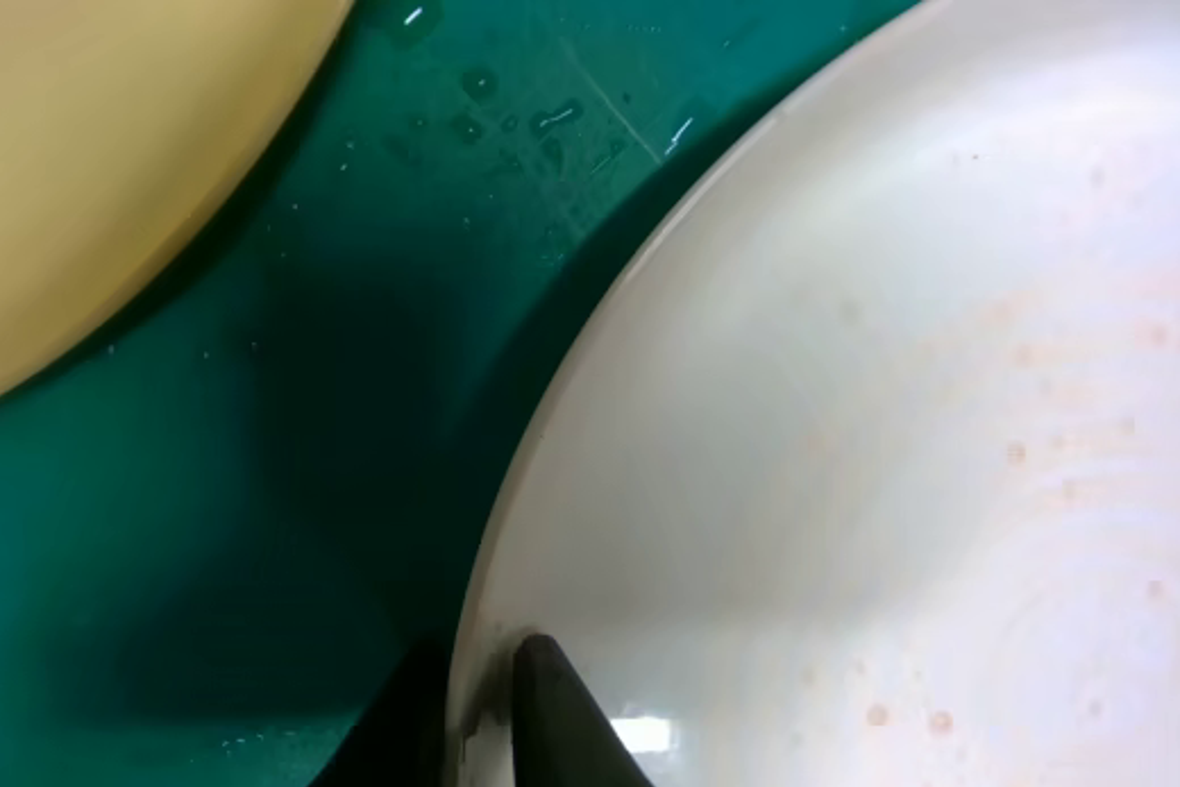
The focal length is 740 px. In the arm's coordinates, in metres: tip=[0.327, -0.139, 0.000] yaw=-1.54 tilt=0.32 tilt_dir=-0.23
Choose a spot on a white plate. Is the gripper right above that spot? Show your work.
White plate: at (847, 536)
Going straight down, the gripper lands at: (477, 670)
Offset right in the image ≈ 0.050 m
Offset up in the image ≈ 0.016 m
Image right, in the arm's axes = (cos(yaw), sin(yaw)) = (cos(-1.54), sin(-1.54)) = (0.031, -1.000)
Image up, in the arm's axes = (-sin(yaw), cos(yaw)) = (1.000, 0.031)
Move = offset right × image right + offset up × image up = 0.050 × (0.031, -1.000) + 0.016 × (1.000, 0.031) = (0.018, -0.050) m
Goal = tip + move = (0.327, -0.139) + (0.018, -0.050) = (0.345, -0.189) m
Length of the move = √(0.018² + (-0.050)²) = 0.053 m
Lined up (within 0.02 m)? 0.053 ≥ 0.02, so no
